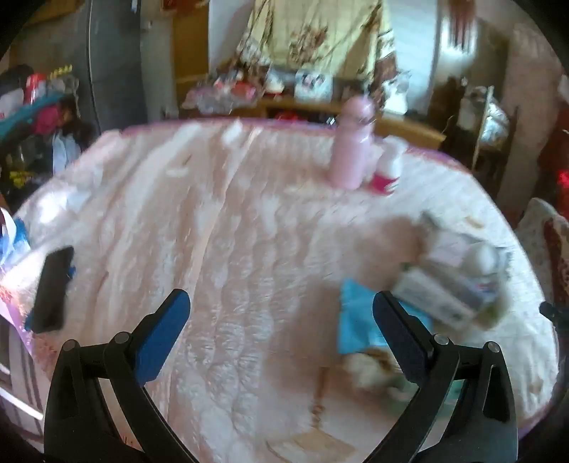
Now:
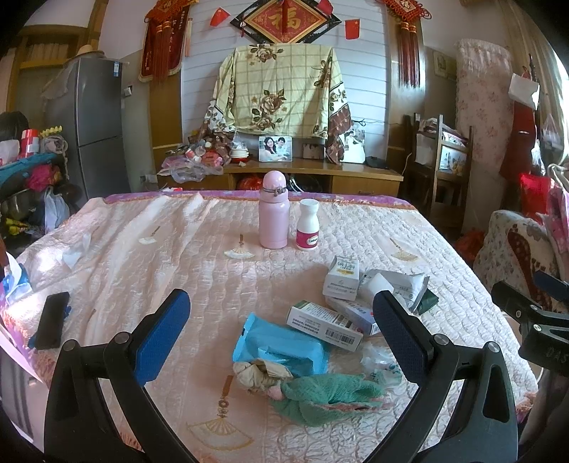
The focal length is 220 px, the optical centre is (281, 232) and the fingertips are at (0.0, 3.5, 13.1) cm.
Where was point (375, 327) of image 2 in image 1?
[485, 305]
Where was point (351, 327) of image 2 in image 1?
[458, 301]
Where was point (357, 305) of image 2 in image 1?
[461, 275]
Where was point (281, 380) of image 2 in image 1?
[403, 378]
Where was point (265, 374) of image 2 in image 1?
[386, 369]
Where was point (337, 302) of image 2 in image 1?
[441, 269]
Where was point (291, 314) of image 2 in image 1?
[402, 282]
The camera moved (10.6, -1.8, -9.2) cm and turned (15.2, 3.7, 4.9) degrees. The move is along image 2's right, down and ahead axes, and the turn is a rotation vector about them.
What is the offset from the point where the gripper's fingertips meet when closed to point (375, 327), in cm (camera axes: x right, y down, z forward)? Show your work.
In image 1: (485, 305)
Lens distortion: too large to triangulate
Depth ≈ 23.3 cm
Right of the camera ≈ 11.4 cm
Down from the camera ≈ 11.5 cm
From the fingertips = (right, down, depth) − fingertips = (11.4, 11.5, 23.3) − (0.0, 3.5, 13.1) = (11.4, 8.0, 10.2) cm
Would the fingertips close on that exact spot? no
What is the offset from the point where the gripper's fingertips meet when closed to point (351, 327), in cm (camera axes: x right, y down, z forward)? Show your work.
In image 1: (458, 301)
Lens distortion: too large to triangulate
Depth ≈ 25.3 cm
Right of the camera ≈ 9.0 cm
Down from the camera ≈ 12.1 cm
From the fingertips = (right, down, depth) − fingertips = (9.0, 12.1, 25.3) − (0.0, 3.5, 13.1) = (9.0, 8.6, 12.2) cm
Would the fingertips close on that exact spot? no
